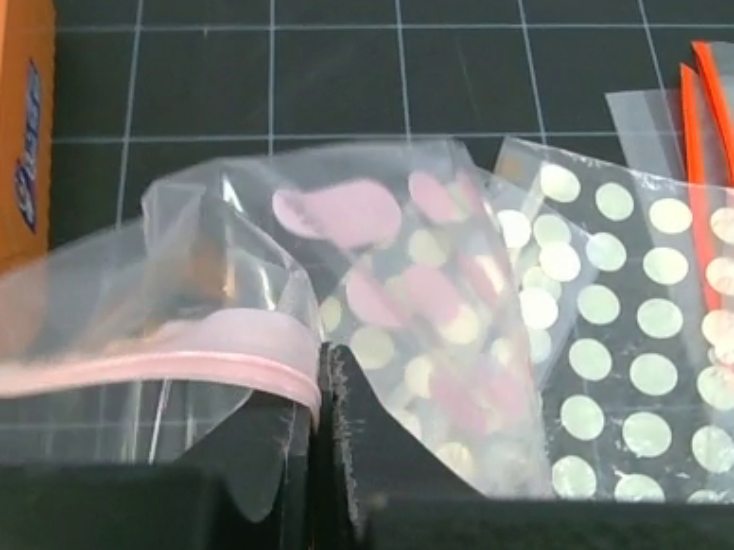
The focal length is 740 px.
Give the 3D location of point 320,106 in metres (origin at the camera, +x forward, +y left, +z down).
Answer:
(0.570, 0.036, -0.129)

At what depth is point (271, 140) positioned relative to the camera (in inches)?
21.80

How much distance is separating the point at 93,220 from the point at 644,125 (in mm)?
421

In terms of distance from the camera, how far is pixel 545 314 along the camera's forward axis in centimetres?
50.9

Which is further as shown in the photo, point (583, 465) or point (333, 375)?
point (583, 465)

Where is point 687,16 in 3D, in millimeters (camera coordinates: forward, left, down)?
(636, -270, -219)

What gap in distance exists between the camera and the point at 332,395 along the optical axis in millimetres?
111

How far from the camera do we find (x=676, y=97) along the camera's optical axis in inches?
23.52

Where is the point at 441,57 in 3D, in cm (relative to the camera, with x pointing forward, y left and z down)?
(59.8, -5.9, -17.4)

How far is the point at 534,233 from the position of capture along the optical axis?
20.87 inches

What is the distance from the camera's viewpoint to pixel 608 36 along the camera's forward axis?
0.620 meters

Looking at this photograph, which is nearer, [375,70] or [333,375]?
[333,375]

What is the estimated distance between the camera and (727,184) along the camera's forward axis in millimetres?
563

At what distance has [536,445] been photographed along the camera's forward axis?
46.1 centimetres

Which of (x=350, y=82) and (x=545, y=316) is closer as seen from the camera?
(x=545, y=316)

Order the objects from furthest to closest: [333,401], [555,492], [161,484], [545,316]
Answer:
[545,316] → [555,492] → [333,401] → [161,484]

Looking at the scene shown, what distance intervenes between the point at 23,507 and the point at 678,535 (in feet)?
0.096

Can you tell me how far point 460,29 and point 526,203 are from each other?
0.172 m

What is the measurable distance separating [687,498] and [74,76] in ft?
1.728

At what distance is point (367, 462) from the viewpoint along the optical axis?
87mm

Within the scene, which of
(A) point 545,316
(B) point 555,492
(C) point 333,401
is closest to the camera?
(C) point 333,401

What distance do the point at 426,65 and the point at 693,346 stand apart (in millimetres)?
289

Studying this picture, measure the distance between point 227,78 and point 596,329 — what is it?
0.332 m
